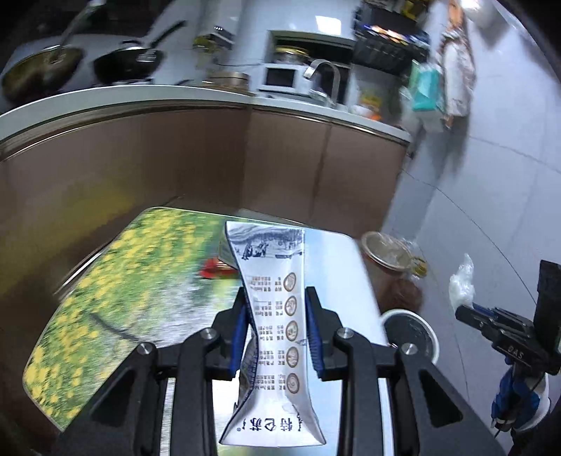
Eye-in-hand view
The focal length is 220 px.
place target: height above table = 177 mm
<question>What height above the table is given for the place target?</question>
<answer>177 mm</answer>
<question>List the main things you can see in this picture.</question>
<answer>gripper, printed packet, table, pans, tap, counter, cabinets, bins</answer>
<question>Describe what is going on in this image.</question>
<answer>A black robot gripper holds a silvery printed packet over a table with a yellow and green pattern in a kitchen, with another robot arm at the right.</answer>
<question>What's the distance between the point seen at <277, 337> and the table seen at <105, 302> in cm?</question>
<answer>35.1</answer>
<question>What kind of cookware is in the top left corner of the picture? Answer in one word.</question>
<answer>pan</answer>
